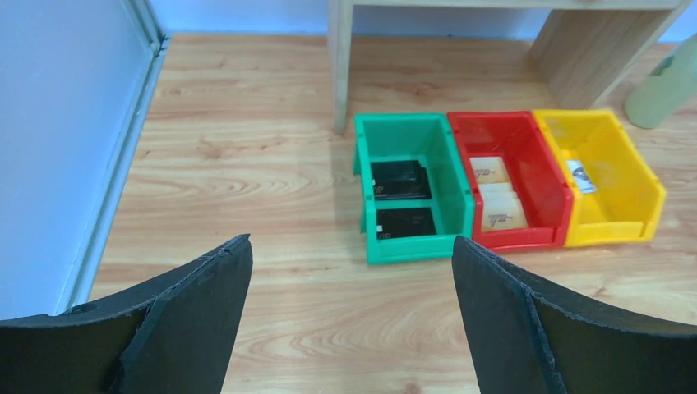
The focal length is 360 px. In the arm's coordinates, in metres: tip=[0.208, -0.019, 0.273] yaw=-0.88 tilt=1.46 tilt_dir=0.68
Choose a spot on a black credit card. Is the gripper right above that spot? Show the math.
Black credit card: pixel (400, 176)
Where the gripper would land: (338, 354)
Gap right in the picture ≈ 0.078 m
Gap up in the picture ≈ 0.228 m
Picture right, in the arm's axes = (cos(yaw), sin(yaw)) = (cos(-0.88), sin(-0.88)) = (0.637, -0.771)
Picture up, in the arm's axes = (-sin(yaw), cos(yaw)) = (0.771, 0.637)
Move = gap right × picture right + gap up × picture up = 0.078 × (0.637, -0.771) + 0.228 × (0.771, 0.637) = (0.225, 0.085) m
Target = tip + move = (0.208, -0.019) + (0.225, 0.085) = (0.433, 0.066) m
Length of the move = √(0.225² + 0.085²) = 0.241 m
Lined up (within 0.02 m)? 0.241 ≥ 0.02, so no
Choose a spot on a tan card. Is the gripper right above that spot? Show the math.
Tan card: pixel (490, 167)
Where the gripper would land: (338, 354)
Gap right in the picture ≈ 0.209 m
Gap up in the picture ≈ 0.249 m
Picture right, in the arm's axes = (cos(yaw), sin(yaw)) = (cos(-0.88), sin(-0.88)) = (0.637, -0.771)
Picture up, in the arm's axes = (-sin(yaw), cos(yaw)) = (0.771, 0.637)
Move = gap right × picture right + gap up × picture up = 0.209 × (0.637, -0.771) + 0.249 × (0.771, 0.637) = (0.325, -0.003) m
Target = tip + move = (0.208, -0.019) + (0.325, -0.003) = (0.533, -0.022) m
Length of the move = √(0.325² + (-0.003)²) = 0.325 m
Lined up (within 0.02 m)? 0.325 ≥ 0.02, so no
